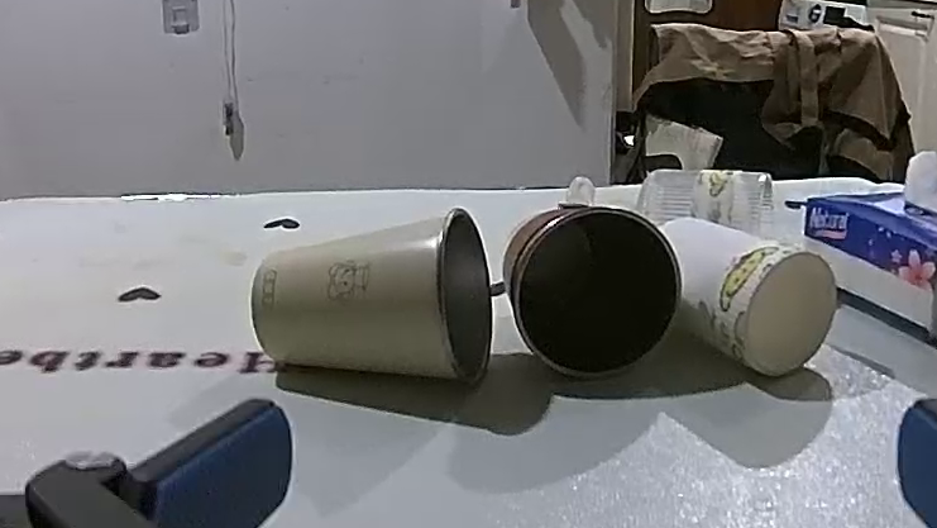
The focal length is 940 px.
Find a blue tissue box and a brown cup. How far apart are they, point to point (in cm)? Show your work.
Blue tissue box: pixel (923, 265), depth ~ 47.3 cm
Brown cup: pixel (592, 296), depth ~ 43.9 cm
Gap in the image plane ~ 17.3 cm
Depth gap = 47.3 - 43.9 = 3.4 cm
Straight-line distance = sqrt(gap in the image plane**2 + depth gap**2) = sqrt(17.3**2 + 3.4**2) = 17.6 cm
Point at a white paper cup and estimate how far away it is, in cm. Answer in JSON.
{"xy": [753, 296], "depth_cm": 42.4}
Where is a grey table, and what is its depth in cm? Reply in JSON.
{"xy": [708, 512], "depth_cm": 32.9}
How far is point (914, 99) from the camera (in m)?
2.531
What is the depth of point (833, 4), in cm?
298.5
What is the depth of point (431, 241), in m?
0.407
